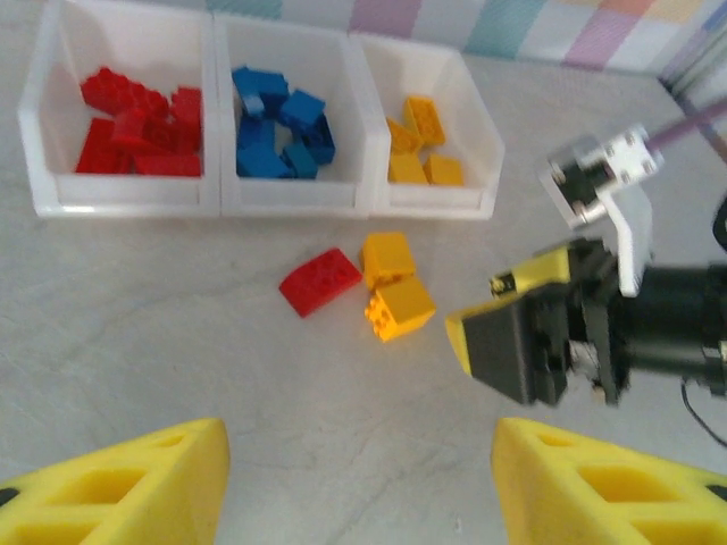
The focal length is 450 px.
**Question:** Need the closer of the point at column 193, row 84 and the point at column 492, row 371 to the camera.
**Answer:** The point at column 492, row 371 is closer to the camera.

**Question:** Need the closer of the point at column 43, row 345 and the point at column 51, row 16 to the camera.
**Answer:** The point at column 43, row 345 is closer to the camera.

**Question:** Need the closer of the point at column 155, row 235 and the point at column 629, row 499 to the camera.
**Answer:** The point at column 629, row 499 is closer to the camera.

**Question:** How far is the point at column 155, row 235 located from the point at column 629, row 499?
**Answer:** roughly 34.6 cm

**Question:** I'd like the distance from the camera to the point at column 166, row 109.
**Answer:** Its depth is about 39.0 cm.

